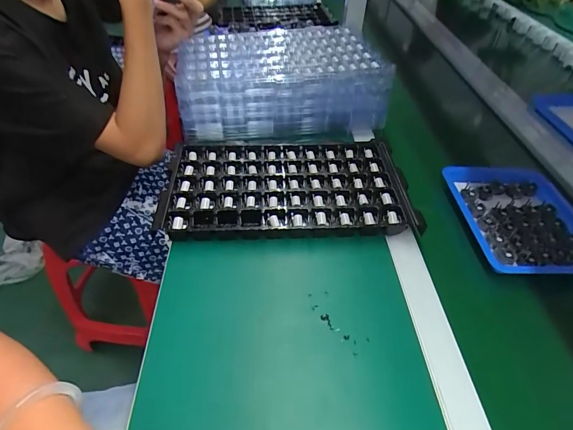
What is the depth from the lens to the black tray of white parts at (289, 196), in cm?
55.3
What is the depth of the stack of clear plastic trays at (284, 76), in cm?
68.7
